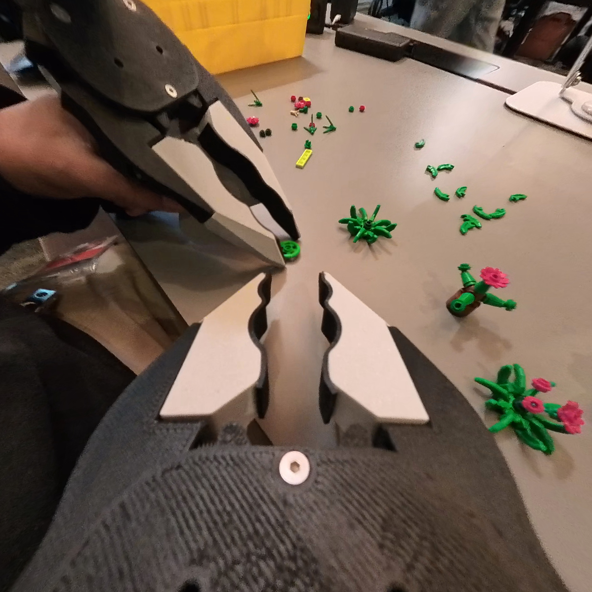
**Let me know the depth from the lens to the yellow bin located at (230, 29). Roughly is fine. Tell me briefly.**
Somewhere near 0.34 meters.

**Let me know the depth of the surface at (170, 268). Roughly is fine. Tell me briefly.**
Somewhere near 0.18 meters.

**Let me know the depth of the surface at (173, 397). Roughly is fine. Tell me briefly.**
Somewhere near 0.07 meters.

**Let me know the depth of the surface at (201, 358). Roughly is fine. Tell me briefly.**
Somewhere near 0.08 meters.

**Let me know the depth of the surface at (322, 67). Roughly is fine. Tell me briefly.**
Somewhere near 0.42 meters.

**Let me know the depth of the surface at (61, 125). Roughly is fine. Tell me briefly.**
Somewhere near 0.13 meters.

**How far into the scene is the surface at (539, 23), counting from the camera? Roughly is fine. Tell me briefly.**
Looks like 2.50 meters.

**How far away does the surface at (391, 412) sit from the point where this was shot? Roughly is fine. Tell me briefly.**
0.06 meters.

